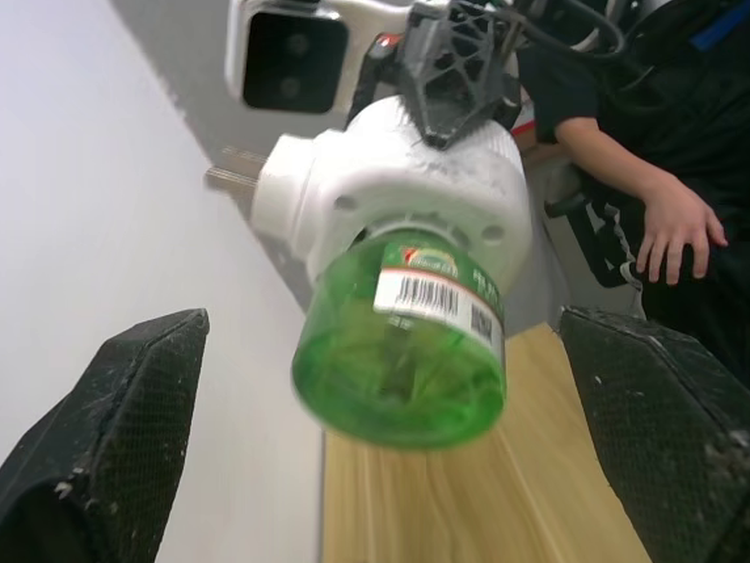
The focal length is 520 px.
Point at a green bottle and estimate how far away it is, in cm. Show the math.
Location: (370, 389)
Edge pixels: (399, 231), (399, 448)
Size in pixels = 448 - 231 = 217 px
Actual size ≈ 4.9 cm
Depth = focal length * actual size / size in pixels = 520 * 4.9 / 217 = 11.7 cm
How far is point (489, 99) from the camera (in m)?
0.136
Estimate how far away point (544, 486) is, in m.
0.408
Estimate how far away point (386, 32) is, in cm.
21.4
